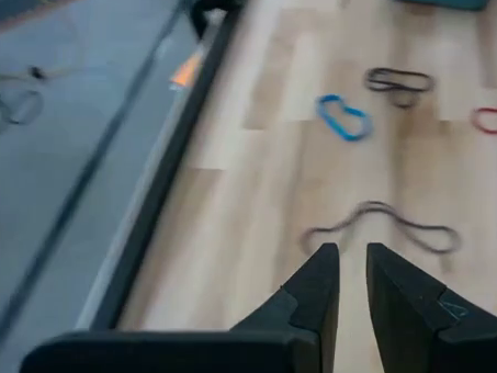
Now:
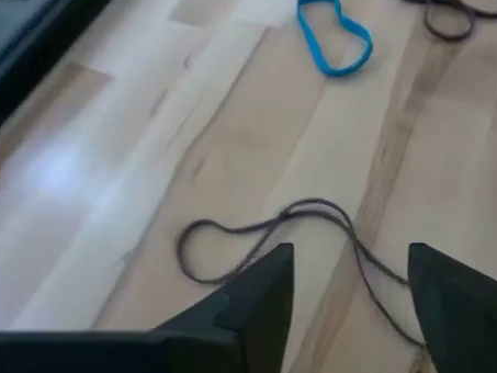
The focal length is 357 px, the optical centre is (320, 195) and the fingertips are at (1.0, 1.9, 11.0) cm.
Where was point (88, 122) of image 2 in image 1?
[216, 200]
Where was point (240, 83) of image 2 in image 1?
[302, 156]
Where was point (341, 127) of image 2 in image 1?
[367, 165]
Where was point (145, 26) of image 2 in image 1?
[228, 137]
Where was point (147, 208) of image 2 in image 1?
[277, 233]
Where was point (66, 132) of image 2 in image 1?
[204, 209]
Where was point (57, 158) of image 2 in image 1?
[207, 224]
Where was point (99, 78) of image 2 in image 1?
[212, 173]
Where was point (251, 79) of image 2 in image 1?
[307, 152]
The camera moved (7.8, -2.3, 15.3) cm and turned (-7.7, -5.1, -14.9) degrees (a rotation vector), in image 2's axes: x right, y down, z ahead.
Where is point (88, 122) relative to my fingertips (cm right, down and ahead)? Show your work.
Same point in image 1: (216, 200)
Lens distortion: small
With the camera's turn undone = (216, 200) rotated by (7.7, 5.1, 14.9) degrees = (257, 130)
Parallax in x = 257 − 88 = 169 px
Pixels from centre = 257 − 320 = -63 px
Depth = (focal length × move right − pixels from centre × move ahead) / parallax = (357 × 7.8 − (-63) × 15.3) / 169 = (2784.6 − (-963.9)) / 169 = 3748.5 / 169 = 22.2 cm
Right of the camera ≈ -14.7 cm
Down from the camera ≈ -4.6 cm
From the fingertips = (right, down, depth) − fingertips = (-14.7, -4.6, 22.2) − (1.0, 1.9, 11.0) = (-15.7, -6.5, 11.2) cm
Would the fingertips close on that exact spot? no
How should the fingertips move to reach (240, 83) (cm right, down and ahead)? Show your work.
Same point in image 1: (302, 156)
Lens distortion: small
With the camera's turn undone = (302, 156) rotated by (7.7, 5.1, 14.9) degrees = (351, 108)
Parallax in x = 351 − 240 = 111 px
Pixels from centre = 351 − 320 = 31 px
Depth = (focal length × move right − pixels from centre × move ahead) / parallax = (357 × 7.8 − 31 × 15.3) / 111 = (2784.6 − 474.3) / 111 = 2310.3 / 111 = 20.8 cm
Right of the camera = (x − centre x) × depth / focal length = (240 − 320) × 20.8 / 357 = -4.7 cm
Down from the camera = (y − centre y) × depth / focal length = (83 − 195) × 20.8 / 357 = -6.5 cm
From the fingertips = (right, down, depth) − fingertips = (-4.7, -6.5, 20.8) − (1.0, 1.9, 11.0) = (-5.7, -8.4, 9.8) cm
Would the fingertips close on that exact spot? no
